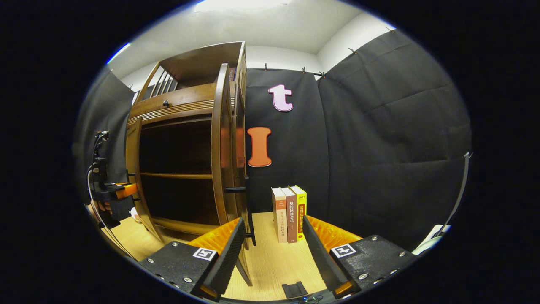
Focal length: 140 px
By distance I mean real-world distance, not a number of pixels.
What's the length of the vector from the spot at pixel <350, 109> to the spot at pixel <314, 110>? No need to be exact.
~32 centimeters
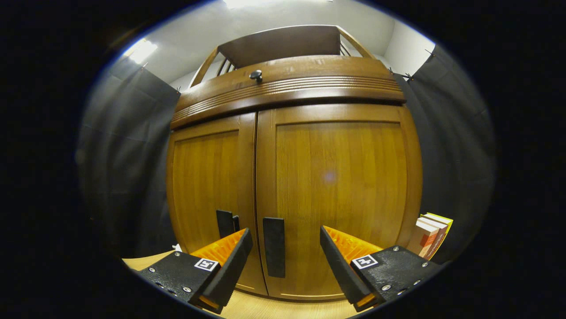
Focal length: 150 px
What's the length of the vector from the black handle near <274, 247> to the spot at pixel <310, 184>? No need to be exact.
~12 centimeters
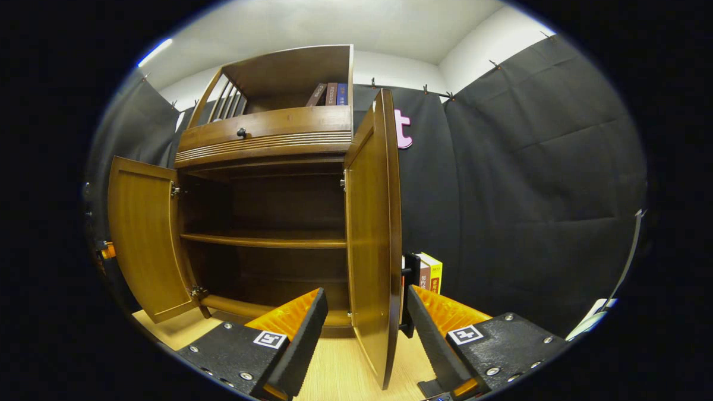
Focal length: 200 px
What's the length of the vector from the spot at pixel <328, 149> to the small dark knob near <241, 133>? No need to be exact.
~24 centimeters
